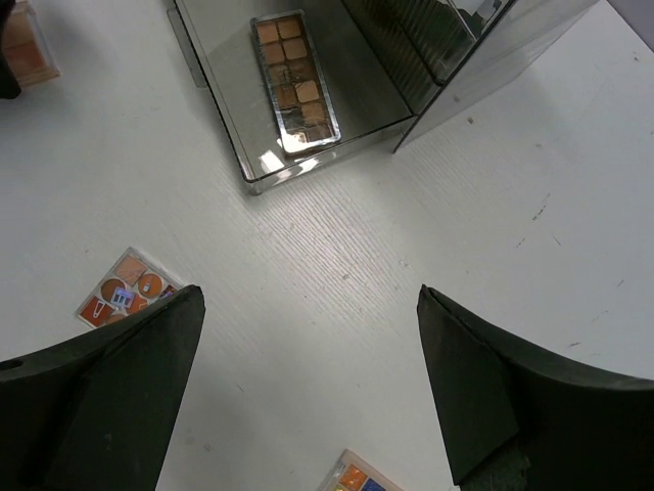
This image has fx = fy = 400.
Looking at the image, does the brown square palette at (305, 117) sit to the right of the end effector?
no
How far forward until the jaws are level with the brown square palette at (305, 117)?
approximately 9.3 inches
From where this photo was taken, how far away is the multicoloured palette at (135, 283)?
approximately 13.0 inches
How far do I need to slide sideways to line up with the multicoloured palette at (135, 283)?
left: 6.1 inches
